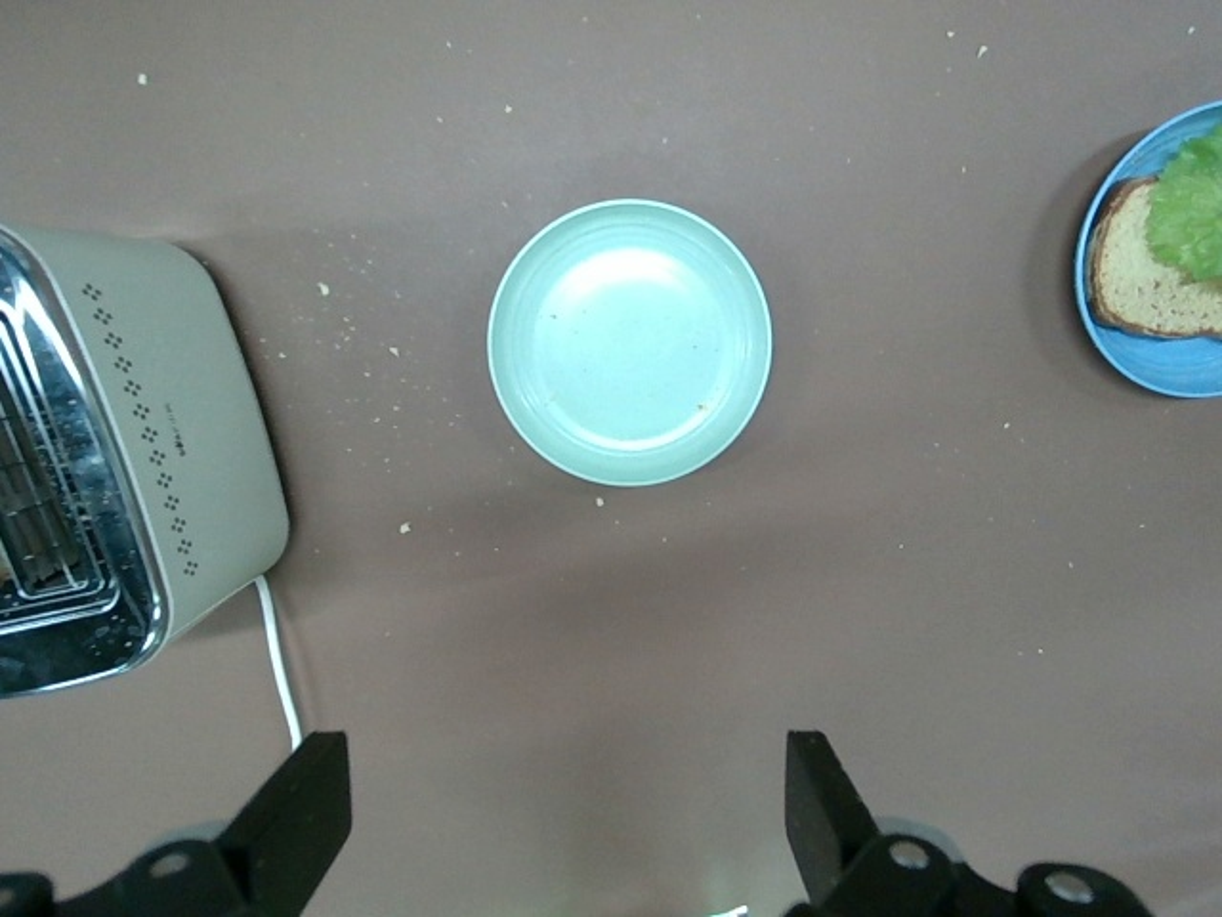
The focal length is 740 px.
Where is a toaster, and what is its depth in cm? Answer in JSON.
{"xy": [142, 497], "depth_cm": 39.1}
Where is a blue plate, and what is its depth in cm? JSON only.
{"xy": [631, 329], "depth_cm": 53.3}
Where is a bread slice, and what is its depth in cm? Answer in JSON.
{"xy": [1138, 295], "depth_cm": 51.0}
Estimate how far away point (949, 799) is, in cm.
62.7
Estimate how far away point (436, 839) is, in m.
0.632
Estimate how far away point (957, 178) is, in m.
0.517
